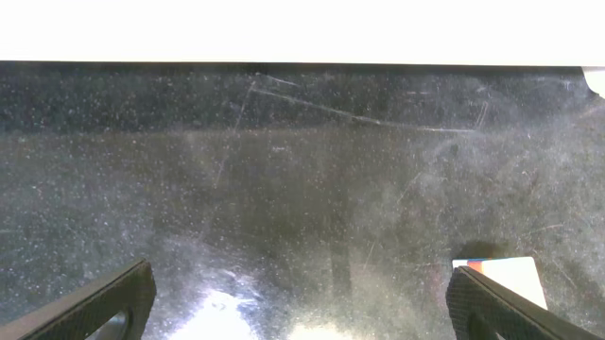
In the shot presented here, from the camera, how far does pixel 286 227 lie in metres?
0.32

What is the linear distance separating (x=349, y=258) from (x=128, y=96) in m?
0.29

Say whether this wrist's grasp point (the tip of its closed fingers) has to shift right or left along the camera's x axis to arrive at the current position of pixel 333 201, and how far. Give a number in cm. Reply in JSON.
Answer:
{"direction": "right", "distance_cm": 3.4}

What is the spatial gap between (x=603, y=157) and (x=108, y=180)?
578 mm

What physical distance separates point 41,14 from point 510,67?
20.21 inches

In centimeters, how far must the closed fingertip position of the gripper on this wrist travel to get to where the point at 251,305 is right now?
21.9

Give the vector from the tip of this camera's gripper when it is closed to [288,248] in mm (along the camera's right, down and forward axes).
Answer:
(-12, 45, 211)

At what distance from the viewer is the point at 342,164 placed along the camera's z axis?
0.34 metres

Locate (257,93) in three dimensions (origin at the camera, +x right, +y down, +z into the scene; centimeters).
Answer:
(-5.0, -9.2, 35.6)

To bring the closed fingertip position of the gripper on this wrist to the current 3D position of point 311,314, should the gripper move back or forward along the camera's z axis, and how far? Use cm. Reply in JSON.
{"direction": "forward", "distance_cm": 19.5}

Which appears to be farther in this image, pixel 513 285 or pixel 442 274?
pixel 442 274

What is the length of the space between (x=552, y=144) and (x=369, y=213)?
0.850 feet

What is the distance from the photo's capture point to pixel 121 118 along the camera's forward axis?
33.1 cm

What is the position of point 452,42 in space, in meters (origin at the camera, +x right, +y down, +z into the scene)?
(0.139, -0.120, 0.283)

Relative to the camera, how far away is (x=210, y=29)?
0.838ft

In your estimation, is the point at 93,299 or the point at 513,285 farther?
the point at 513,285

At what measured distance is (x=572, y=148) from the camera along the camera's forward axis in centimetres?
38.4

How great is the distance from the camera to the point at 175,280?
29.0cm

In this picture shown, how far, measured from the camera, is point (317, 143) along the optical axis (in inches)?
13.66

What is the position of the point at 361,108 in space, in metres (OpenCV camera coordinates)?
(0.072, -0.077, 0.366)

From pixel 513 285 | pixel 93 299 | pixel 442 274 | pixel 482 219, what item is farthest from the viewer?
pixel 482 219

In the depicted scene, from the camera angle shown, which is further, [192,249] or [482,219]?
[482,219]

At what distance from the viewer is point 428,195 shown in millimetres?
343

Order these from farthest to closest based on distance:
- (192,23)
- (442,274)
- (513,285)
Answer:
1. (442,274)
2. (513,285)
3. (192,23)

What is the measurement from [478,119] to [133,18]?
383mm

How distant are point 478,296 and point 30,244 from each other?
0.36 metres

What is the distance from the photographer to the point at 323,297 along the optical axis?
0.985ft
